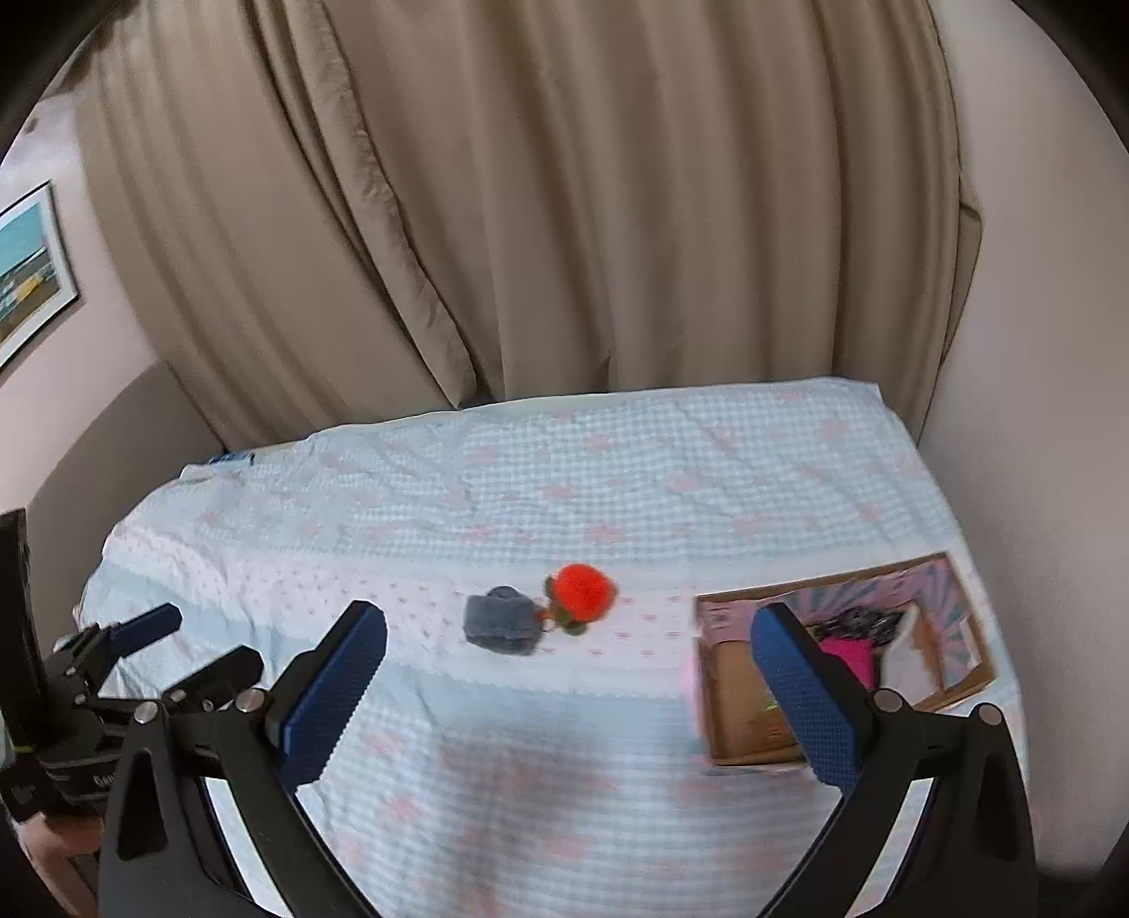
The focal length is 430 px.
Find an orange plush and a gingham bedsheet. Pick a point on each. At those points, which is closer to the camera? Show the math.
Orange plush: pixel (582, 594), depth ≈ 49.4 cm
Gingham bedsheet: pixel (550, 782), depth ≈ 37.9 cm
Comparison: 37.9 < 49.4
Answer: gingham bedsheet
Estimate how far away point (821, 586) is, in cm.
37.4
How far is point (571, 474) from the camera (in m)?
0.692
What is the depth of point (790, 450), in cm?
61.3
